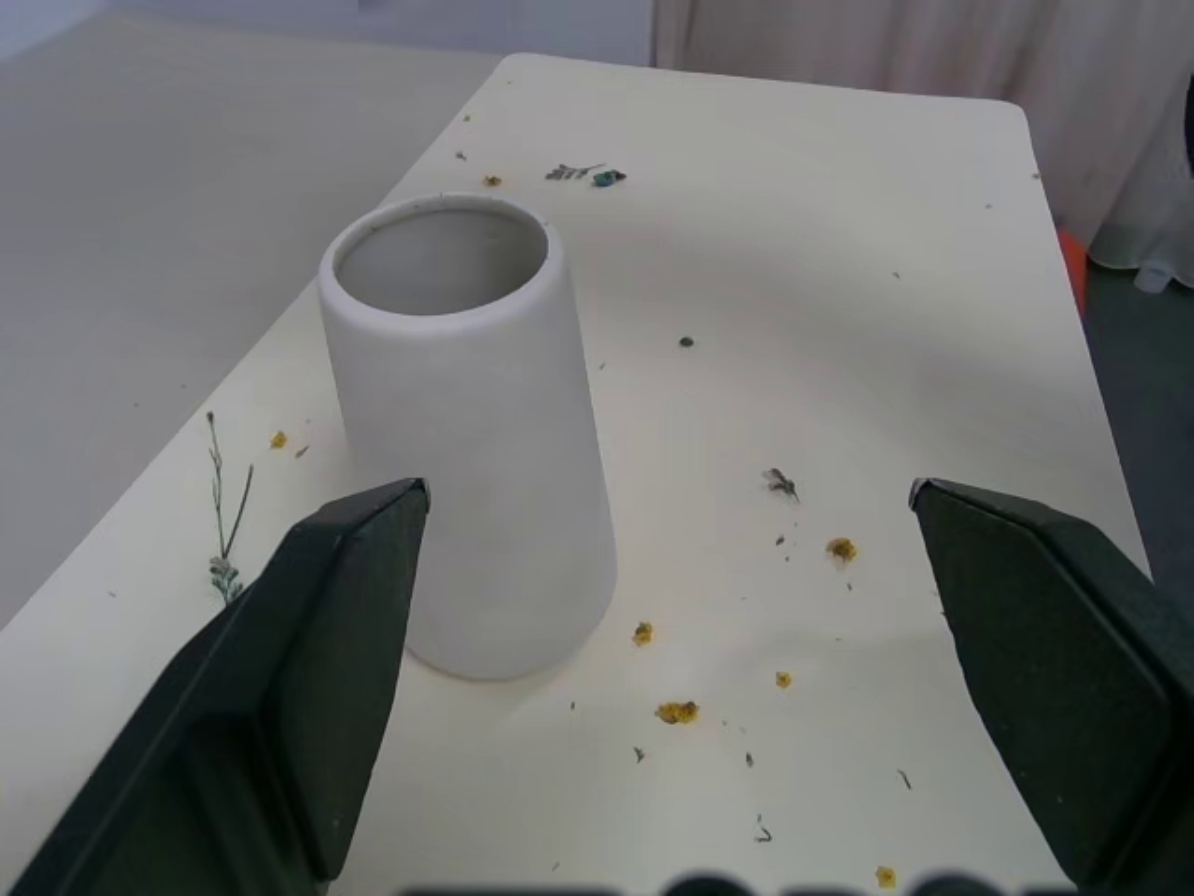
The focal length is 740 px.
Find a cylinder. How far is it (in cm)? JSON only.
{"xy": [444, 290], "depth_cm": 18.7}
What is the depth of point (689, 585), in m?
0.263
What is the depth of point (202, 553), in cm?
27.2
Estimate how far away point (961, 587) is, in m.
0.090
